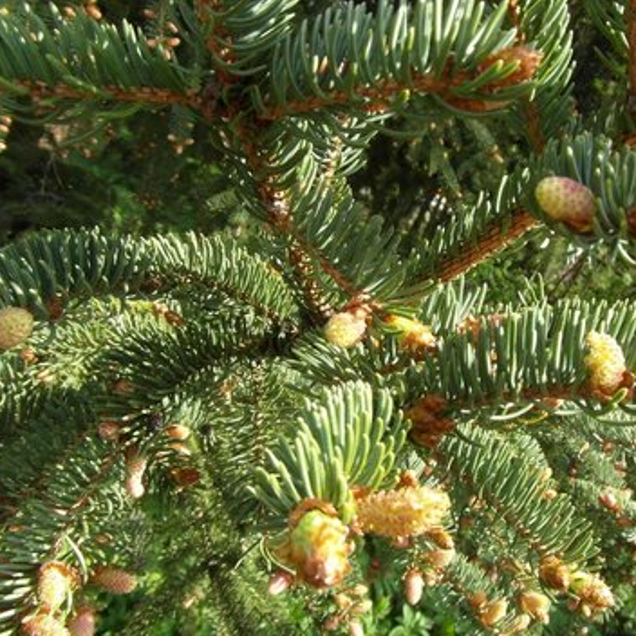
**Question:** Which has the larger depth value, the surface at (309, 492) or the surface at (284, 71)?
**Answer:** The surface at (284, 71).

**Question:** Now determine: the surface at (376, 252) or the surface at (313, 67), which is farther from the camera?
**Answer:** The surface at (376, 252).

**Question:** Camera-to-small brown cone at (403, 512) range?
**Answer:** Approximately 7.4 in.

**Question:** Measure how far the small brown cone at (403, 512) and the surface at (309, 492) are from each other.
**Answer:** Approximately 0.9 in.

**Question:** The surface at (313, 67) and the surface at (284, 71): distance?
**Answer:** Approximately 0.4 in.

